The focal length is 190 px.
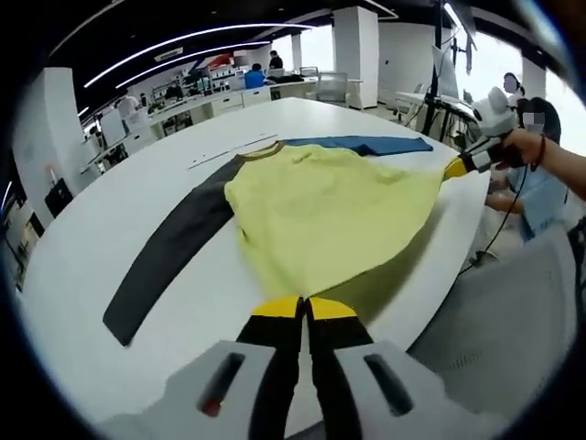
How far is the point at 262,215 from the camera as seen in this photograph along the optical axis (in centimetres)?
27.6

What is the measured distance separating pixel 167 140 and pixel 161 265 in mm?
796

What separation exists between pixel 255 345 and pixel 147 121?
8.706ft

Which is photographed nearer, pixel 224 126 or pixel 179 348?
pixel 179 348

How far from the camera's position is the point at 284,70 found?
2.546 metres

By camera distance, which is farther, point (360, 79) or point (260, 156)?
point (360, 79)

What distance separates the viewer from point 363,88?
11.158 feet

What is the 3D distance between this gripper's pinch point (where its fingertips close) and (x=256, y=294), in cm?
10.3

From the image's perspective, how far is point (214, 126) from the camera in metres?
0.721

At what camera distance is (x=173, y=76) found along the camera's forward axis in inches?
142.30

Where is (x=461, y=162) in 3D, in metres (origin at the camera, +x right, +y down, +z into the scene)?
(0.259, -0.089, 0.226)

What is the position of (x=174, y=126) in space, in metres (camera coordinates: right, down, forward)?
(-2.994, -2.149, 3.465)

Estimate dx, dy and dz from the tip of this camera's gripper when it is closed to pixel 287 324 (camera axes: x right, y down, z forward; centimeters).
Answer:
(-0.4, 0.2, -3.9)

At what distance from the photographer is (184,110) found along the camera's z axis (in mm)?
1729

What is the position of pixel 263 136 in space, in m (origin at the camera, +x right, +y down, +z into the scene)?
(-0.119, -0.252, 0.558)

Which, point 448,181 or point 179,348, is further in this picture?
point 448,181

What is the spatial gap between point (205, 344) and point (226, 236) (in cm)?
15.8

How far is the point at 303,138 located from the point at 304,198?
0.284 m

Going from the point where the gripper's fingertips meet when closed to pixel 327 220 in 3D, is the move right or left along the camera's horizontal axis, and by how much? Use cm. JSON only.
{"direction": "right", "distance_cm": 3.7}

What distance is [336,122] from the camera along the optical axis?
2.041 ft

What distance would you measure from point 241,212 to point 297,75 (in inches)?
115.23

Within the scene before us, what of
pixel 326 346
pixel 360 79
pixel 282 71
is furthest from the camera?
pixel 360 79

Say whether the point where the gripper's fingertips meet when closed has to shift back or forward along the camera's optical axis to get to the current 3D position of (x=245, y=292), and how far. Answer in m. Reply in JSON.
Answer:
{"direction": "forward", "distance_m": 0.085}

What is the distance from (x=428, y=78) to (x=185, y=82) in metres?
6.383

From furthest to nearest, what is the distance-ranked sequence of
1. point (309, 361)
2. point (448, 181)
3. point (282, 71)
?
point (282, 71) > point (448, 181) > point (309, 361)

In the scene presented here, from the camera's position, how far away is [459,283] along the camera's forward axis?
184 millimetres

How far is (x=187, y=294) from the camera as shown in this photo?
8.10 inches
